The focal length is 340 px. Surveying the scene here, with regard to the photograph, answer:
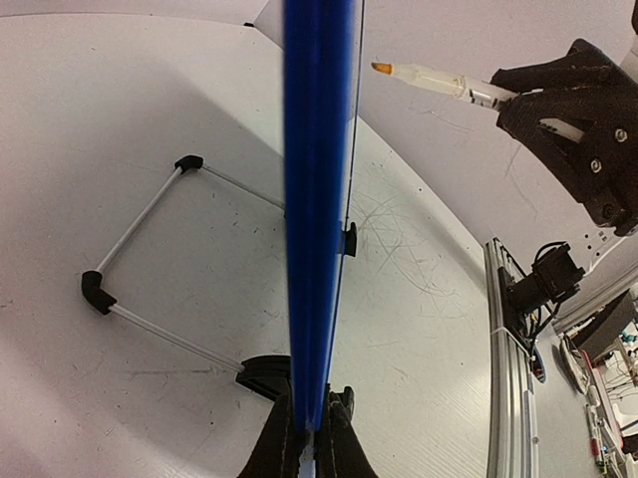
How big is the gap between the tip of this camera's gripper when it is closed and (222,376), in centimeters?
11.0

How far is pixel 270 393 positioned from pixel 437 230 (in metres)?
0.442

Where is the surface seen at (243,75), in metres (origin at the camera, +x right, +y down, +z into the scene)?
(-0.099, -0.232, 0.458)

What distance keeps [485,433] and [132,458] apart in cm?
35.0

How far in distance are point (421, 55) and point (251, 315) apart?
62.5 centimetres

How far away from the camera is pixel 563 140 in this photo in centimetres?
12.6

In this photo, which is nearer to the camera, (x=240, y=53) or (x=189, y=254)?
(x=189, y=254)

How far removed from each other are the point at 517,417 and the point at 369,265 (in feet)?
0.918

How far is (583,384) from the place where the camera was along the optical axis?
1.862 feet

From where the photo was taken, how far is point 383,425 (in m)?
0.231

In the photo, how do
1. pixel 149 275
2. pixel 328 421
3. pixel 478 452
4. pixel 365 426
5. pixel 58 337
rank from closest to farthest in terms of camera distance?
1. pixel 328 421
2. pixel 58 337
3. pixel 149 275
4. pixel 365 426
5. pixel 478 452

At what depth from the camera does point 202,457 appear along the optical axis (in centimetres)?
14.5

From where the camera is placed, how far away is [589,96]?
10.3 cm

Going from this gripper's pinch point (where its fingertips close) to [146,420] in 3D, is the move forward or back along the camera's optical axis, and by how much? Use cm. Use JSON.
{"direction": "forward", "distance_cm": 4.7}

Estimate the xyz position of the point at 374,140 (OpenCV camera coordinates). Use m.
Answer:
(0.123, -0.177, 0.631)

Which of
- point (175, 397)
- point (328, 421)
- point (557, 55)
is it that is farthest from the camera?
point (557, 55)

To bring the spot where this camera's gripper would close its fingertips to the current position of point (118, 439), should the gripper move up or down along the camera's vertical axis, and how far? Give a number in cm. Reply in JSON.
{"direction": "down", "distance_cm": 4.9}

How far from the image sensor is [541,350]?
1.762 ft

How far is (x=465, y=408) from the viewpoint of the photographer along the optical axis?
0.302 m

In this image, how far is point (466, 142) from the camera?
24.78 inches

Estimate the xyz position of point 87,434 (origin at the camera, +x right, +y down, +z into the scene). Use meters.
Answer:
(-0.106, 0.096, 0.117)

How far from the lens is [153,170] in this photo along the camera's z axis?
0.805 ft

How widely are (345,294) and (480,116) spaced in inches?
20.39

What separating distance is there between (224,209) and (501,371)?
40.6cm

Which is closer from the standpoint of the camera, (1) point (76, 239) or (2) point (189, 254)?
(1) point (76, 239)

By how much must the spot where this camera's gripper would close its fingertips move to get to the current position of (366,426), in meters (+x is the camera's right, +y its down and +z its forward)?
(0.041, 0.092, 0.127)

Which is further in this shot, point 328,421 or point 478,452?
point 478,452
